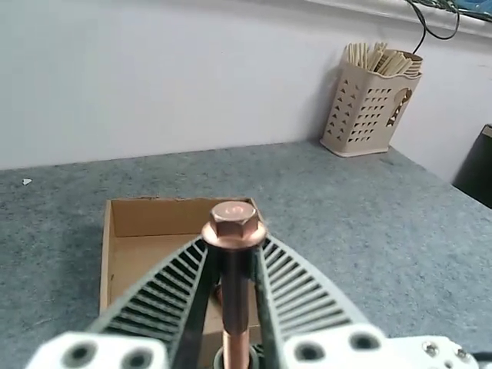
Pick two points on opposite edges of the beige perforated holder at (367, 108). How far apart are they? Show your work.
Real size ≈ 15.9 cm
Edge pixels: (357, 156), (379, 75)
Size in the image = √((379 − 357)² + (156 − 75)²) = 84 px
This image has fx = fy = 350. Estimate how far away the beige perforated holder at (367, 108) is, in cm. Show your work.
Distance from the camera = focal length × real size / size in the image = 350 × 15.9 / 84 = 66.2 cm
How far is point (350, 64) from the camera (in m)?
0.624
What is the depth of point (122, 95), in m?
0.449
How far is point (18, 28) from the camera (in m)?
0.353
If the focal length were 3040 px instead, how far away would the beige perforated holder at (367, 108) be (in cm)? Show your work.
Distance from the camera = focal length × real size / size in the image = 3040 × 15.9 / 84 = 575.4 cm
